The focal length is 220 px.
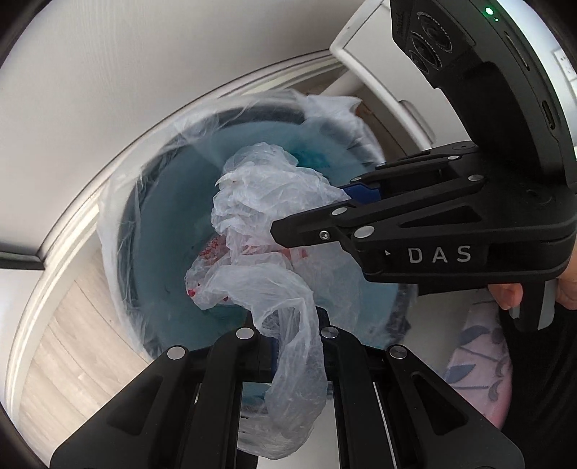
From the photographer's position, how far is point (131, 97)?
208mm

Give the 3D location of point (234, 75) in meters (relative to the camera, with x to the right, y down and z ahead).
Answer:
(-0.105, -0.329, 0.352)

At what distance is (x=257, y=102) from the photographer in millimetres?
145

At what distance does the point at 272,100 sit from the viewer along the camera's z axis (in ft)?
0.485

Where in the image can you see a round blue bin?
(162,231)

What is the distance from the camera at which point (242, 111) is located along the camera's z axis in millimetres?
144

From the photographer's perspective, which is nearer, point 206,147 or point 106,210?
point 106,210

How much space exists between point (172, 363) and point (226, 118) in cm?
15.5

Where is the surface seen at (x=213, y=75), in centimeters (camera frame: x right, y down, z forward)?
(-13.3, -29.5, 30.9)

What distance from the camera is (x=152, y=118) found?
288 mm

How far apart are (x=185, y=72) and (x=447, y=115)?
0.397 meters

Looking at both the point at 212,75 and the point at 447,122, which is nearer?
the point at 447,122

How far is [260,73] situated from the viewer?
15.49 inches

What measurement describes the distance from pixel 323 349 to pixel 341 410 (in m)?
0.032

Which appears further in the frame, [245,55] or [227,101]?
[245,55]

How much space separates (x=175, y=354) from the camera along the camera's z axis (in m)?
0.067

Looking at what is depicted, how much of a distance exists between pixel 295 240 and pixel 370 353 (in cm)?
6.5

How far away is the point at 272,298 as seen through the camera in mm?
99
